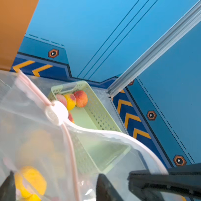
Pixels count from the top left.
What's the camera depth reading for point <170, 151>?
A. 43.1 cm
B. 80.6 cm
-> B. 80.6 cm
What's the range from the camera to point <171, 178>?
A. 16.2 cm
B. 1.9 cm
C. 8.0 cm
D. 3.9 cm
-> A. 16.2 cm
Can you tell how far point <163, 83> is from the camera?
A. 271.7 cm
B. 487.1 cm
C. 84.5 cm
D. 151.5 cm
-> C. 84.5 cm
what depth is point <16, 34> at
A. 28.4 cm
B. 80.4 cm
C. 47.8 cm
D. 16.9 cm
-> C. 47.8 cm
